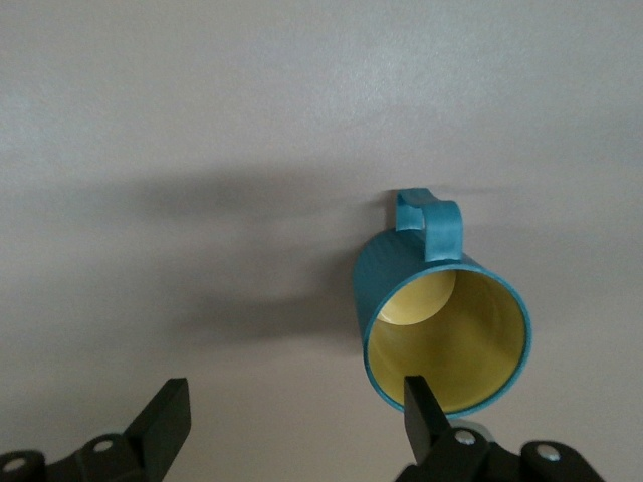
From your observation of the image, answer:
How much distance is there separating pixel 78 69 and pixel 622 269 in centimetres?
39.0

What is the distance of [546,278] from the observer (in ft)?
0.913

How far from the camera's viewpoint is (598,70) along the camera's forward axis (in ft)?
0.791

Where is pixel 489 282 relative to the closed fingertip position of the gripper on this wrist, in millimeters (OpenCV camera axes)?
(100, -38, 44)

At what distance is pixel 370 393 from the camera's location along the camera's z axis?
0.303m

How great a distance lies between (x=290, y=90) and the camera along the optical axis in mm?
243

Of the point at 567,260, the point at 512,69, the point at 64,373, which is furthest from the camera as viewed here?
the point at 64,373

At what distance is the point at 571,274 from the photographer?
10.93 inches

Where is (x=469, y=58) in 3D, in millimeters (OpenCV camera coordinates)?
(90, -114, 239)

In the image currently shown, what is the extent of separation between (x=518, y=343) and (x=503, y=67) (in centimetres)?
16.8

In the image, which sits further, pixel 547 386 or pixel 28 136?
pixel 547 386

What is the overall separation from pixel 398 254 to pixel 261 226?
0.328 feet

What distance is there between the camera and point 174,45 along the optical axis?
235mm

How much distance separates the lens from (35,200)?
0.260m

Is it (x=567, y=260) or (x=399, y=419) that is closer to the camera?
(x=567, y=260)

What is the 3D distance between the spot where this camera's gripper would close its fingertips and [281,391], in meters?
0.150

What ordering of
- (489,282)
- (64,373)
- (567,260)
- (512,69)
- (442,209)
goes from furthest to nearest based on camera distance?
(64,373)
(567,260)
(512,69)
(489,282)
(442,209)

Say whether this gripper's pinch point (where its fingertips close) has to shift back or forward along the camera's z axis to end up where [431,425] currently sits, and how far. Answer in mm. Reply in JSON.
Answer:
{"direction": "back", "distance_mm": 48}

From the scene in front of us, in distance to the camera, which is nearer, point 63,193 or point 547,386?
point 63,193

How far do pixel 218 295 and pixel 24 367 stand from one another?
0.535ft

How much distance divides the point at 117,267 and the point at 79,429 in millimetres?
146

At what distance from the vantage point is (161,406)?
5.00 inches

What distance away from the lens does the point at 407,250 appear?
8.40 inches

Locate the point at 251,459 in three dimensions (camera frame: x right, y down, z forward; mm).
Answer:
(-60, 179, 319)

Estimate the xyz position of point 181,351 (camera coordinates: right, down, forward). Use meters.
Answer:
(-0.107, 0.082, 0.292)

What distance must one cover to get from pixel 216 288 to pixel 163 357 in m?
0.072

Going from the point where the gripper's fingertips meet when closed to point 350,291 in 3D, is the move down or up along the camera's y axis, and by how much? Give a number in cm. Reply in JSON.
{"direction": "up", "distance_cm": 2.5}
